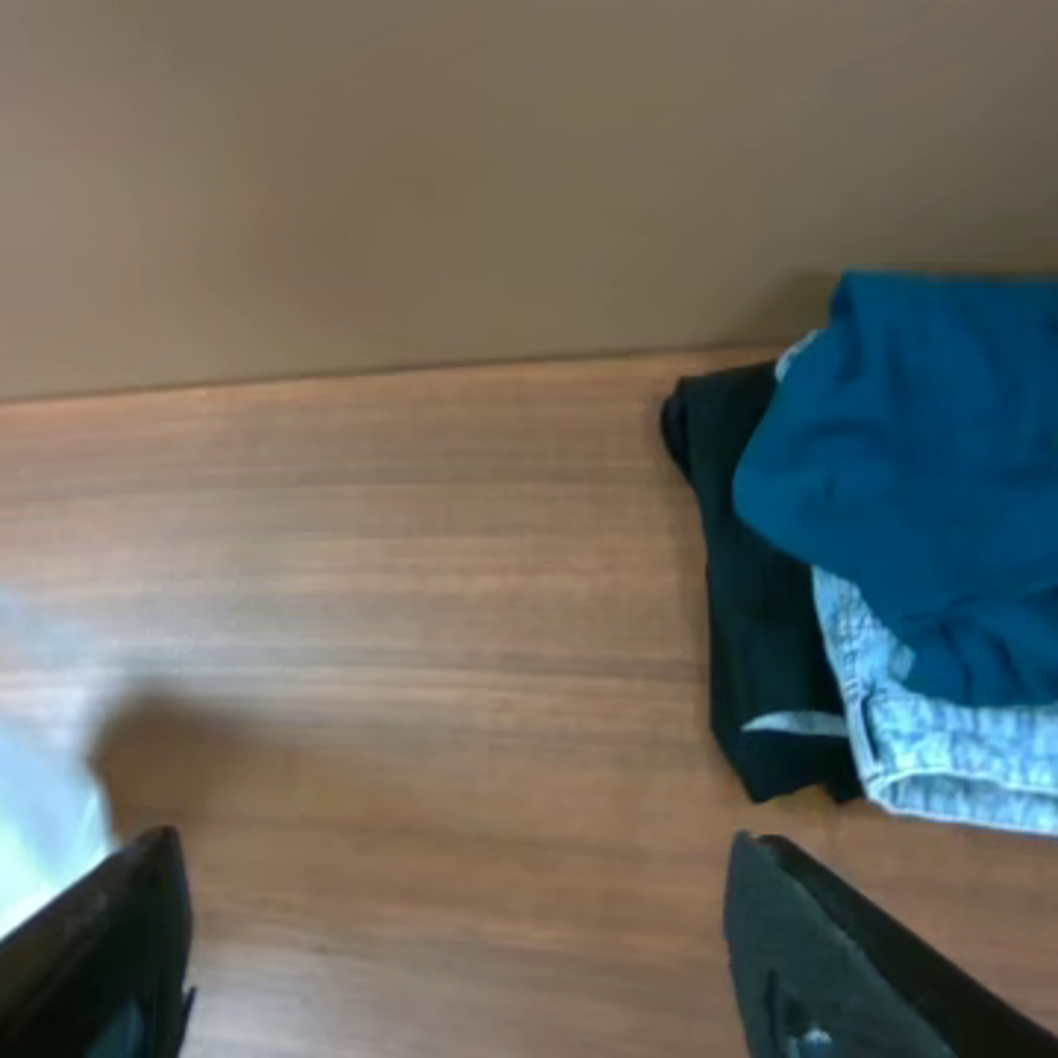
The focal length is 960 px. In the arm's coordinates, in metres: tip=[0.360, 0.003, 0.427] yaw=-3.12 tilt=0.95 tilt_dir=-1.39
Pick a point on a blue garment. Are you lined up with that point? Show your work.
Blue garment: at (1012, 459)
Going straight down, the gripper lands at: (677, 1013)
Gap right in the image ≈ 0.182 m
Gap up in the image ≈ 0.228 m
Image right, in the arm's axes = (cos(yaw), sin(yaw)) = (cos(-3.12), sin(-3.12)) = (-1.000, -0.022)
Image up, in the arm's axes = (-sin(yaw), cos(yaw)) = (0.022, -1.000)
Move = gap right × image right + gap up × image up = 0.182 × (-1.000, -0.022) + 0.228 × (0.022, -1.000) = (-0.177, -0.232) m
Goal = tip + move = (0.360, 0.003) + (-0.177, -0.232) = (0.183, -0.229) m
Length of the move = √((-0.177)² + (-0.232)²) = 0.292 m
Lined up (within 0.02 m)? 0.292 ≥ 0.02, so no
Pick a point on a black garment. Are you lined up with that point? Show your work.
Black garment: at (771, 677)
Going straight down, the gripper lands at: (677, 1013)
Gap right in the image ≈ 0.065 m
Gap up in the image ≈ 0.157 m
Image right, in the arm's axes = (cos(yaw), sin(yaw)) = (cos(-3.12), sin(-3.12)) = (-1.000, -0.022)
Image up, in the arm's axes = (-sin(yaw), cos(yaw)) = (0.022, -1.000)
Move = gap right × image right + gap up × image up = 0.065 × (-1.000, -0.022) + 0.157 × (0.022, -1.000) = (-0.062, -0.158) m
Goal = tip + move = (0.360, 0.003) + (-0.062, -0.158) = (0.298, -0.155) m
Length of the move = √((-0.062)² + (-0.158)²) = 0.170 m
Lined up (within 0.02 m)? 0.170 ≥ 0.02, so no
